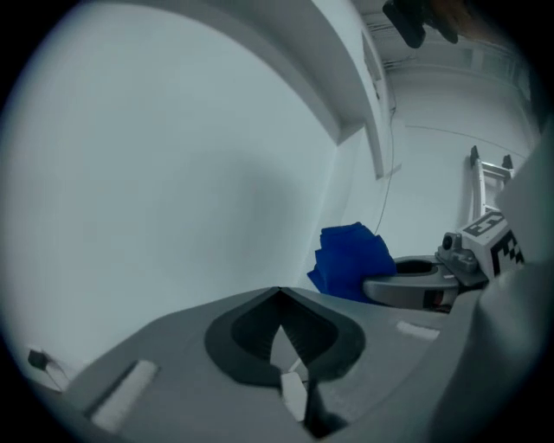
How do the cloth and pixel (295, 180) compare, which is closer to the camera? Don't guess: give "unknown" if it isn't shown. The nearer one is the cloth.
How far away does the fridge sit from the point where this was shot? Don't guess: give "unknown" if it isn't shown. unknown
